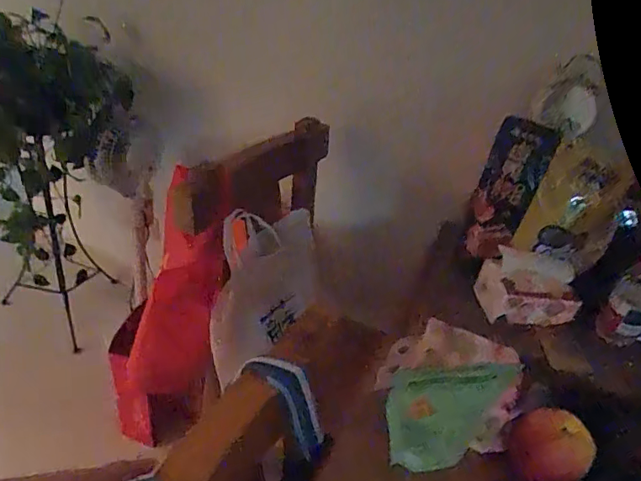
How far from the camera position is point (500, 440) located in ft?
2.150

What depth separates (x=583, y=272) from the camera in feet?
2.570

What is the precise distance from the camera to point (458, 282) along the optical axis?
0.809 m

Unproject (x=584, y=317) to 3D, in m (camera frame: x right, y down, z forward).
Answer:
(0.412, 0.120, 0.776)

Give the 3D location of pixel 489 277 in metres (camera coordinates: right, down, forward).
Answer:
(0.266, 0.059, 0.782)

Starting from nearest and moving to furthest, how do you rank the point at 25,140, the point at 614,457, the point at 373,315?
the point at 614,457 < the point at 373,315 < the point at 25,140

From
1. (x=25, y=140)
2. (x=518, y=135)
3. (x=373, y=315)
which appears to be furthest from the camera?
(x=25, y=140)

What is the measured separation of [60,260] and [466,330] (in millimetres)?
1226

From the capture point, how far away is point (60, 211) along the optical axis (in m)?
1.298

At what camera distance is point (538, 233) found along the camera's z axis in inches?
31.12

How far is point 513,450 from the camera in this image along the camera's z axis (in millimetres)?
655

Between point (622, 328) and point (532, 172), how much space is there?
0.270 meters

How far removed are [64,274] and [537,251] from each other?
1343mm

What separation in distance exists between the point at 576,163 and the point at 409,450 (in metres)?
0.493

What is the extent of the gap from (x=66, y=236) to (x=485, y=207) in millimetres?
1160

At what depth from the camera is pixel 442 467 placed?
652 mm

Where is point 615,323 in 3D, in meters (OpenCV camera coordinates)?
(0.445, 0.125, 0.749)

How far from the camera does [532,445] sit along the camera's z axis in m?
0.651

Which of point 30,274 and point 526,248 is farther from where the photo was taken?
point 30,274

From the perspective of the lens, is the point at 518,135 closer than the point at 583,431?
No

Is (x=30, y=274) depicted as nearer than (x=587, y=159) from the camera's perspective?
No

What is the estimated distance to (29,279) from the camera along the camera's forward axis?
1519 millimetres

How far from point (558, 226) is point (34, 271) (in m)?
1.405
